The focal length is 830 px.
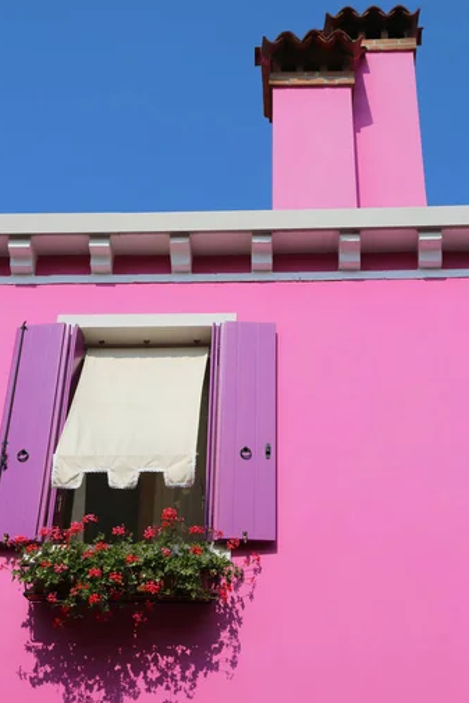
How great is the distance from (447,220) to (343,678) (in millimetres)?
3283

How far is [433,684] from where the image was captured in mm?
4856

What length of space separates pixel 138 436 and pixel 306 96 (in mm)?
4386

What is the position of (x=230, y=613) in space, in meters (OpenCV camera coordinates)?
(-0.03, 1.61, 5.11)

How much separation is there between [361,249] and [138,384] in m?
1.98

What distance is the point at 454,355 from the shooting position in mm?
5954

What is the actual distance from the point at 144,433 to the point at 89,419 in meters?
0.41

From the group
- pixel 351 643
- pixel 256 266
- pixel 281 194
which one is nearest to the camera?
pixel 351 643

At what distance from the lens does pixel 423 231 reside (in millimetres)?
6179

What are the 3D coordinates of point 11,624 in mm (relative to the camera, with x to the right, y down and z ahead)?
(-1371, 1679, 5119)

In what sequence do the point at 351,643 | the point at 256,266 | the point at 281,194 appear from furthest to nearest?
the point at 281,194, the point at 256,266, the point at 351,643

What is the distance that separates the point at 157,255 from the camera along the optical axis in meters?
6.48

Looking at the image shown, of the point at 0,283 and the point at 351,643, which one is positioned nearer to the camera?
the point at 351,643

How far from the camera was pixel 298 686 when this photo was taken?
16.0 feet

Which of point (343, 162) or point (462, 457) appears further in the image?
point (343, 162)

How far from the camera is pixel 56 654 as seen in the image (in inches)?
198

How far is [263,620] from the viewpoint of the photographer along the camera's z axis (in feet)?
16.7

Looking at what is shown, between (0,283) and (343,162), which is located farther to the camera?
(343,162)

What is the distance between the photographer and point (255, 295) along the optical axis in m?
6.30

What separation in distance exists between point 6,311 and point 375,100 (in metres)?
4.43

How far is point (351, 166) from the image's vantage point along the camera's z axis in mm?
7761

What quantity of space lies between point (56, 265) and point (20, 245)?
1.08 ft

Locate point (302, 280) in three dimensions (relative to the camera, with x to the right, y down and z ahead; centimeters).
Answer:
(52, -54, 634)
